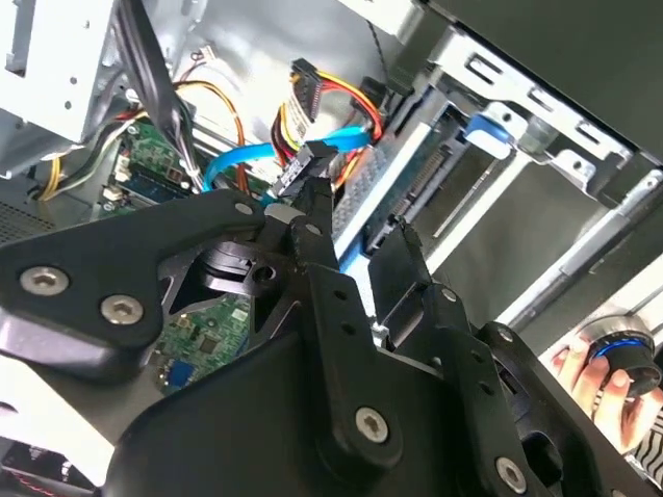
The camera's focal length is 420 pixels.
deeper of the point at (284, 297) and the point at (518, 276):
The point at (518, 276).
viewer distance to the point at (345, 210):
21.6 centimetres.
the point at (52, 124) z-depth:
15.3 centimetres.
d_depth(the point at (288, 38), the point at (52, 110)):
13.1 centimetres.
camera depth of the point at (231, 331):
40.3 centimetres.
